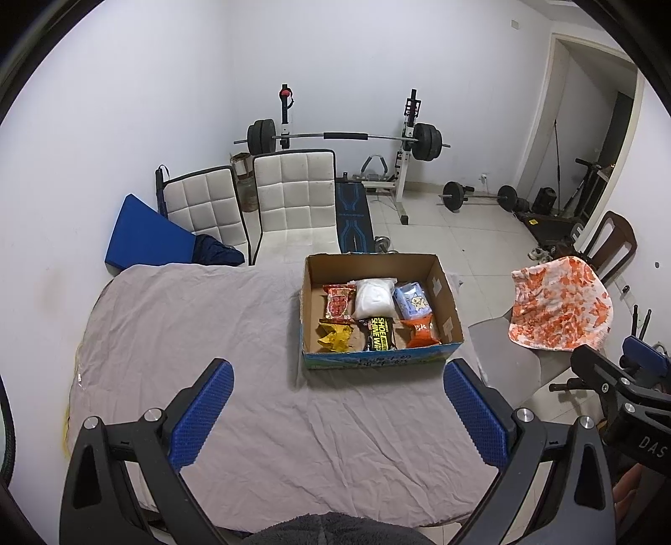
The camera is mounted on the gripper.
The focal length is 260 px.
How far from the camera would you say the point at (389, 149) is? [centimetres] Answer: Somewhere near 209.6 cm.
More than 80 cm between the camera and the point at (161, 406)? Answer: nope
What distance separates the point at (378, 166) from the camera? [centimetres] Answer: 222.6 cm, roughly.
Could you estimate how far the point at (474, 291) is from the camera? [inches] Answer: It's roughly 65.8 in from the lens.
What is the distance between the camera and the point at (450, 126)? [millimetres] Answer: Close to 1923 mm.
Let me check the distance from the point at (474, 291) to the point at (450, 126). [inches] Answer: Just about 61.3 in.
